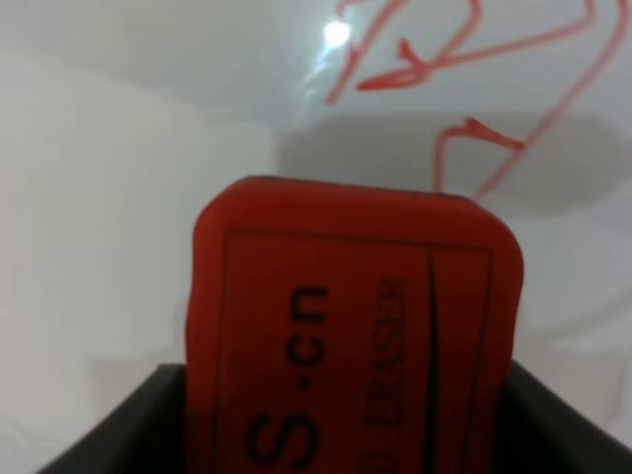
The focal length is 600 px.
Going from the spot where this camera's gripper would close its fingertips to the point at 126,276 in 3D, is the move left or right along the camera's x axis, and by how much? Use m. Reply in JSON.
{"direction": "left", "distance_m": 0.066}

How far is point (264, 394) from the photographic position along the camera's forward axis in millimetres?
101

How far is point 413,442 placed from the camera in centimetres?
10.2

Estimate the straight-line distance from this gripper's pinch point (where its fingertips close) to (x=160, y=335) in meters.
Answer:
0.10

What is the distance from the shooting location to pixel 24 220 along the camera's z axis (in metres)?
0.20

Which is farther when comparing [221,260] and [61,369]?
[61,369]

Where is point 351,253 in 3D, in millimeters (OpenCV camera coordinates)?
(5, 2, 99)

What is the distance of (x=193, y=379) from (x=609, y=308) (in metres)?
0.16

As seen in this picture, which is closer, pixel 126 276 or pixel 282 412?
pixel 282 412

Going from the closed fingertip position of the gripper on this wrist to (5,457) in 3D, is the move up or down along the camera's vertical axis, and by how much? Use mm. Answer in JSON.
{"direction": "down", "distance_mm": 49}

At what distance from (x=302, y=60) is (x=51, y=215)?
0.310 ft

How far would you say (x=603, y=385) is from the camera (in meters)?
0.21

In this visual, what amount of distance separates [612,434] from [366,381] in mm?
157

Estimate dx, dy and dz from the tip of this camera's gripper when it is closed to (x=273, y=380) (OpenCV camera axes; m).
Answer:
(-0.010, -0.006, -0.020)

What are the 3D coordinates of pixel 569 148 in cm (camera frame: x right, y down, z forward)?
(8.0, -2.9, 19.4)

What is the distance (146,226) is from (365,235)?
0.385ft

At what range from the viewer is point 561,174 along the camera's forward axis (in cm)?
19.6

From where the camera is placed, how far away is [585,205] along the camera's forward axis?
0.20m

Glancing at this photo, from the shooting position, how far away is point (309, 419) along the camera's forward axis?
10.1 centimetres

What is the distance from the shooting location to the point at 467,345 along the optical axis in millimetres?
101

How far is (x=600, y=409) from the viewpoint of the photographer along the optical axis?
0.21 metres

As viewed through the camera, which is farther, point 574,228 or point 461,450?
point 574,228

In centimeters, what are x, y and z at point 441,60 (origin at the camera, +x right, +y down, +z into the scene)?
(3.8, -5.4, 18.4)

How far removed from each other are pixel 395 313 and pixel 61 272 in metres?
0.14
